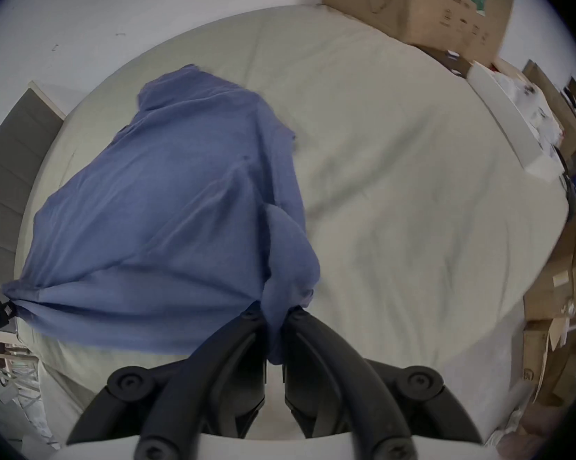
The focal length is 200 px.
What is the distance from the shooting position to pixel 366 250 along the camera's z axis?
16.3 cm

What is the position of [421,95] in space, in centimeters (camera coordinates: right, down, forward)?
(22.4, -21.4, 22.3)

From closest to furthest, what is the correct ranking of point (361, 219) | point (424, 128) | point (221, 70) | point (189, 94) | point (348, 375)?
point (348, 375) < point (361, 219) < point (424, 128) < point (189, 94) < point (221, 70)

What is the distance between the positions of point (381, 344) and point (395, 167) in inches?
6.82

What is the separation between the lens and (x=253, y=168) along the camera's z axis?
18.2cm

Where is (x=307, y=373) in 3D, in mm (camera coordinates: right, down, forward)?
(9, 58, 66)

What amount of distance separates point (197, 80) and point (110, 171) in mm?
211

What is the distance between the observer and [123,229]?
7.17 inches

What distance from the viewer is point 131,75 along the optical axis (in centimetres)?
37.3

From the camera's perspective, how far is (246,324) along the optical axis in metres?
0.079

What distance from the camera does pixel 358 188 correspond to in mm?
180

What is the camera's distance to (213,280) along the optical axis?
15.6cm

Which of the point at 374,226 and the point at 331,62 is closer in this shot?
the point at 374,226

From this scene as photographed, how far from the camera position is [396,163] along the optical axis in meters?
0.186

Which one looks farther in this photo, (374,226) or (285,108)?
(285,108)

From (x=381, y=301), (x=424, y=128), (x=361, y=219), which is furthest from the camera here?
(x=424, y=128)

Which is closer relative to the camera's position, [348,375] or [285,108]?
[348,375]

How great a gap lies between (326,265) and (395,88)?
0.965 feet

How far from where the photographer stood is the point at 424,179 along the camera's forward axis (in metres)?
0.179

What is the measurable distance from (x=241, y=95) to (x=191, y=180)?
0.138 meters

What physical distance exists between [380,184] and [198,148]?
20.3cm

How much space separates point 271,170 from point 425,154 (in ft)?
0.600

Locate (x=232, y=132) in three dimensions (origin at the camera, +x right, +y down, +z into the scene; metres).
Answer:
(-0.063, -0.113, 0.205)
